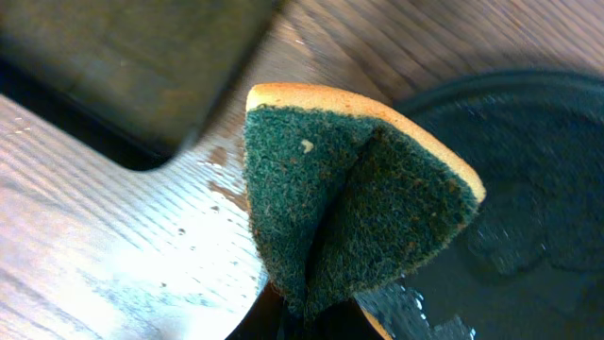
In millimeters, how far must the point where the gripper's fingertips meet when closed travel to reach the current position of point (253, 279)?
139

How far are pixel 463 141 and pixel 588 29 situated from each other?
0.394 feet

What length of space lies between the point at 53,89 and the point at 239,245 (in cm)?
16.3

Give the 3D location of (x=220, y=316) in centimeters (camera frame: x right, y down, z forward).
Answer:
(-6.2, 10.7, 22.4)

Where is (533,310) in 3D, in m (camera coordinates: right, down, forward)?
(0.174, 0.106, 0.230)

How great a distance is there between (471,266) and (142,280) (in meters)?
0.240

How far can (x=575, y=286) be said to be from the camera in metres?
0.230

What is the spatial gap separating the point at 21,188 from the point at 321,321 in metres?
0.249

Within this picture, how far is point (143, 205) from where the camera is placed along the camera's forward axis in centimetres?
21.5

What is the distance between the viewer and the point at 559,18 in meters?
0.215

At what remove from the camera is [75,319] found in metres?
0.220

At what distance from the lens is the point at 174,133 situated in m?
0.209

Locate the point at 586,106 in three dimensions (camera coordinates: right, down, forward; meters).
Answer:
(0.195, -0.045, 0.210)

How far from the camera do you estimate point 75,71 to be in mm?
203

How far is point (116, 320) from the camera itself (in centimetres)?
22.1

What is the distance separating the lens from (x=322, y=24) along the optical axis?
21.0cm

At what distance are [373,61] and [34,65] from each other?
228 millimetres

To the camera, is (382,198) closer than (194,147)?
Yes

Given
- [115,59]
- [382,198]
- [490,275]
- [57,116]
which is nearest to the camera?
[382,198]

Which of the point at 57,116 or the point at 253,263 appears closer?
the point at 57,116

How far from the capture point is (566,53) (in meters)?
0.218

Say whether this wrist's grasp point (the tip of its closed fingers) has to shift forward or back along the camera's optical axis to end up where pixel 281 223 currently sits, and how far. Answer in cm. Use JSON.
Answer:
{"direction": "back", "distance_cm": 2.3}

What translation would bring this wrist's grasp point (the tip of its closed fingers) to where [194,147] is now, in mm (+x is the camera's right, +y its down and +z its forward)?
(-75, -50, 118)

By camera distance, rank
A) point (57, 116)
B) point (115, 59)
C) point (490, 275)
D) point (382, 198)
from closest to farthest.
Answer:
point (382, 198), point (57, 116), point (115, 59), point (490, 275)

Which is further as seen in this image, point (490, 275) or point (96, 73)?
point (490, 275)

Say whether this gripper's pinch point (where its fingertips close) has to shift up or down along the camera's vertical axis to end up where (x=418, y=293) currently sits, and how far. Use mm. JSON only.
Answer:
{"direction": "down", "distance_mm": 57}

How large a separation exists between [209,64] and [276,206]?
167mm
